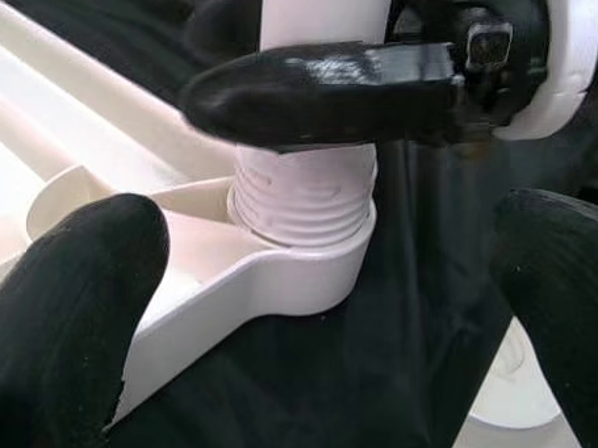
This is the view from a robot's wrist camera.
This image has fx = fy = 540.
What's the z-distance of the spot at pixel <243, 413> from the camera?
Approximately 17.8 cm.

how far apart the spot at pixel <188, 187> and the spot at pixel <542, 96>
Around 12.7 cm.

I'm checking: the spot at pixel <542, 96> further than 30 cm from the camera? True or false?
false

